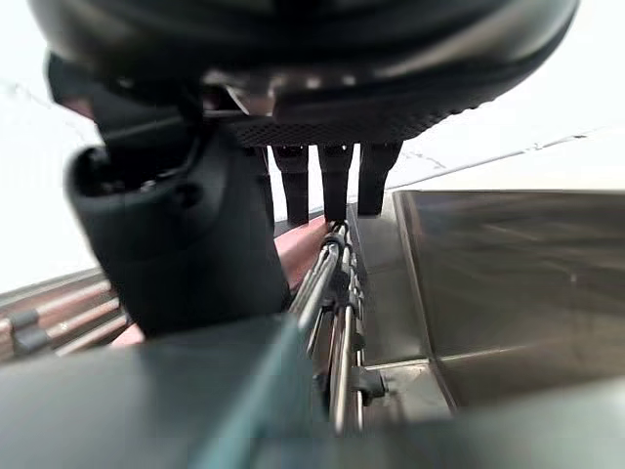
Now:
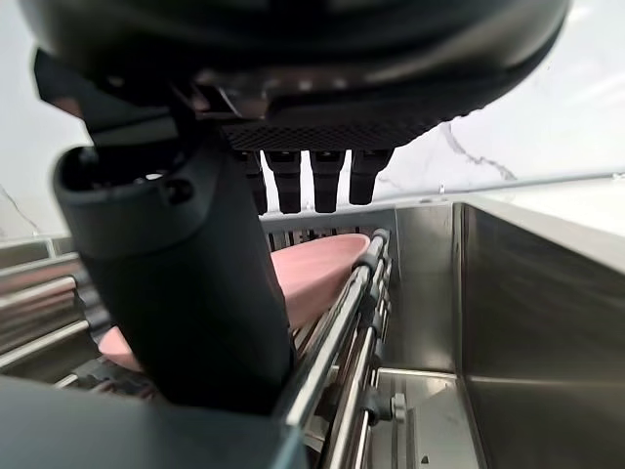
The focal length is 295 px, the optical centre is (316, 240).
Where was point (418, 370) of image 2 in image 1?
[393, 362]
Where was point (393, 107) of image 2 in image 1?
on the gripper
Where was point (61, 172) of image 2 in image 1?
on the gripper
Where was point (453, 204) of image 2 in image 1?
[393, 194]
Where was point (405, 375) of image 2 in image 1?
[384, 369]
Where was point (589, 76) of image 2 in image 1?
hidden
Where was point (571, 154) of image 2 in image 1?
[491, 141]
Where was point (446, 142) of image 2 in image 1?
hidden
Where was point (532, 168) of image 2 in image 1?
[461, 157]
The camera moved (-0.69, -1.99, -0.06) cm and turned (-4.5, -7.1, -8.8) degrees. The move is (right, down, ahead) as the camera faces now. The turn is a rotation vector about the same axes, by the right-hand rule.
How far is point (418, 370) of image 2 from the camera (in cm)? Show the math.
In image 1: (393, 362)
Lens distortion: small
Without the rotation = (393, 362) rotated by (4.5, 7.1, 8.8) degrees = (412, 353)
Parallax in y = 353 − 370 = -17 px
Pixels from centre = 353 − 240 = 113 px
Depth = (focal length × move down − pixels from centre × move ahead) / parallax = (295 × (-1.99) − 113 × (-0.06)) / (-17) = (-587.05 − (-6.78)) / (-17) = -580.27 / (-17) = 34.1 cm
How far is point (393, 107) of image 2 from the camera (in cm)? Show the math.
In image 1: it moves with the camera, so can't triangulate
Estimated depth ≈ 6.0 cm
